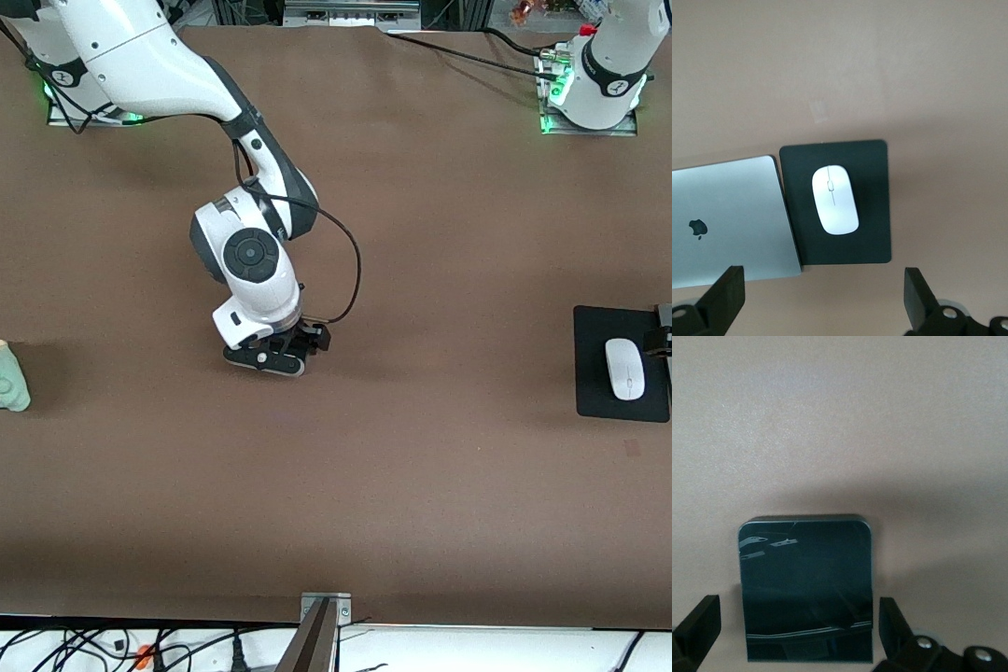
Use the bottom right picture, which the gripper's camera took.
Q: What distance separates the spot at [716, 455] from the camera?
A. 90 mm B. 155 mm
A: B. 155 mm
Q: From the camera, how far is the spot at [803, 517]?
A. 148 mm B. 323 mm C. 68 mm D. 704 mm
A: A. 148 mm
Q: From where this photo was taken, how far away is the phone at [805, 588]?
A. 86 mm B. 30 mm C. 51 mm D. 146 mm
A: D. 146 mm
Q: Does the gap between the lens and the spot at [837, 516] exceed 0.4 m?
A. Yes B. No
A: B. No
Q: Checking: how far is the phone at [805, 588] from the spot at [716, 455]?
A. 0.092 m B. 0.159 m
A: A. 0.092 m
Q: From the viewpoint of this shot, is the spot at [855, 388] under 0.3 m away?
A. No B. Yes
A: B. Yes
